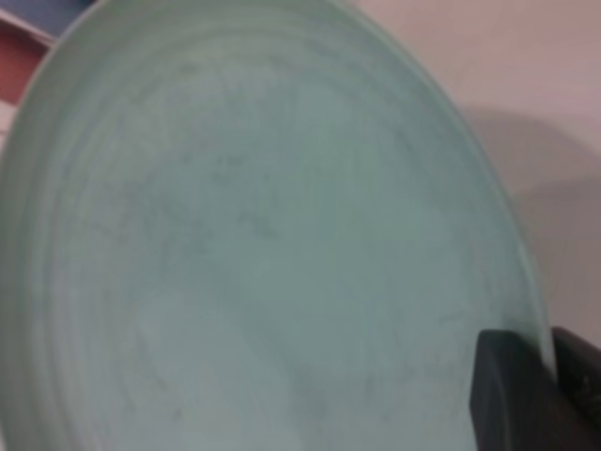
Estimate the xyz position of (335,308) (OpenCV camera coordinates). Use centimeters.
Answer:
(1.2, 2.3, 16.9)

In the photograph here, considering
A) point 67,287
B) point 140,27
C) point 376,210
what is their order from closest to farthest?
point 376,210 < point 140,27 < point 67,287

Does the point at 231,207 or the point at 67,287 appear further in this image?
the point at 67,287

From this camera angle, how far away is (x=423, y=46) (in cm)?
26.3

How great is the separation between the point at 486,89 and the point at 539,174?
44 millimetres

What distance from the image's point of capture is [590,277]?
0.200m

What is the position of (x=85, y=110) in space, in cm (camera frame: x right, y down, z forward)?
(-7.8, -4.5, 21.5)

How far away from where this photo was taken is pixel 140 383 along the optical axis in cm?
21.6

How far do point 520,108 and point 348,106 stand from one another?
0.097 meters

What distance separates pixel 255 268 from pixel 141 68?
82 mm

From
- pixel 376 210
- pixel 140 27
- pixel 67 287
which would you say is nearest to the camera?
pixel 376 210

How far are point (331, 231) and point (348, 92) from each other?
4.1cm

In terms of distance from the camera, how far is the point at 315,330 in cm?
17.3

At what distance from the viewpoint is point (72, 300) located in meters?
0.234

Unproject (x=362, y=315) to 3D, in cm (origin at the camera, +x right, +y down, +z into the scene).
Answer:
(1.9, 2.4, 16.4)

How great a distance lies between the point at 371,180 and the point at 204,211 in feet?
0.208

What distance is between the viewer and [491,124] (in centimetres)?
23.4

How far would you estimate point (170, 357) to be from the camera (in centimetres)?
20.8

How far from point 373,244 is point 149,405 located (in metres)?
0.110

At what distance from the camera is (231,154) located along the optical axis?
0.189 metres

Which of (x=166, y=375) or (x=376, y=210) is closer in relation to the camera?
(x=376, y=210)

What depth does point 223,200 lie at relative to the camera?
0.191m

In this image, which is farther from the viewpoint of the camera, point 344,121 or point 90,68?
point 90,68
